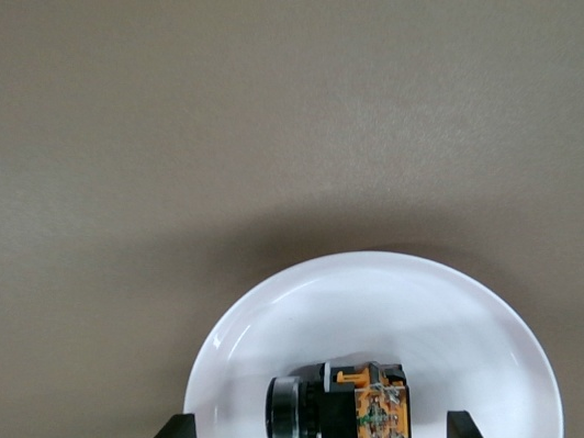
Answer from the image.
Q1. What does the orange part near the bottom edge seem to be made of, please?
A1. It looks like plastic.

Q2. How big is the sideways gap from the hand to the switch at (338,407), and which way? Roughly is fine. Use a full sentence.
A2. The left-right offset of the switch at (338,407) with respect to the end effector is 6 mm right.

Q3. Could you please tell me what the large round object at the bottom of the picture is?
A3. It is a white plate or shallow dish.

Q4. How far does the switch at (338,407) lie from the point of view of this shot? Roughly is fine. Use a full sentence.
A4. Relative to the camera, the switch at (338,407) sits at a depth of 196 mm.

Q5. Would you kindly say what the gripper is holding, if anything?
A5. The gripper doesn't appear to be holding anything, as its fingers are open and apart.

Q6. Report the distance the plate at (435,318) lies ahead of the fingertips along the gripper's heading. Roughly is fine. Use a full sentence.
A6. The approach depth from the fingertips to the plate at (435,318) is about 50 mm.

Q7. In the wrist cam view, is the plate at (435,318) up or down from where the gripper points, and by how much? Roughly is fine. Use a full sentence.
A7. Relative to where the jaws point in the wrist view, the plate at (435,318) is 27 mm up.

